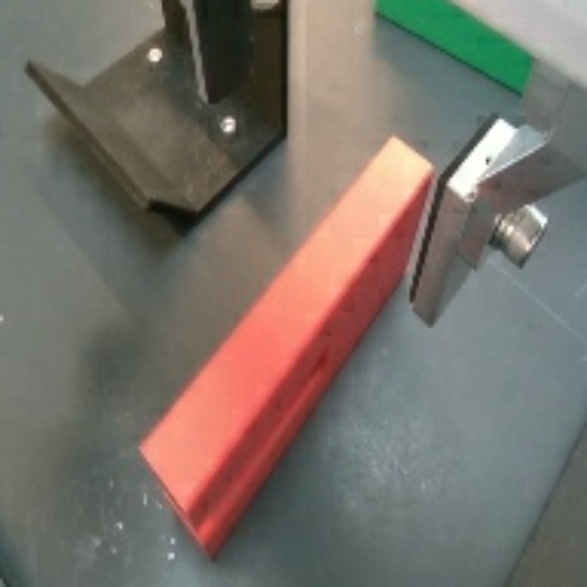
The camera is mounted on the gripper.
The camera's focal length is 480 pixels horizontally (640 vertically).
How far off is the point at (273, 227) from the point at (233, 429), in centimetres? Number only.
13.2
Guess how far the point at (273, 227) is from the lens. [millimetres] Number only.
279
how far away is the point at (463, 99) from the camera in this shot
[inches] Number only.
12.8
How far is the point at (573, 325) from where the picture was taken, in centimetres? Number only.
25.5
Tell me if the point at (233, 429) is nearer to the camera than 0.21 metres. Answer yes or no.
yes
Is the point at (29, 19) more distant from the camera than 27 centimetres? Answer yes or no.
yes
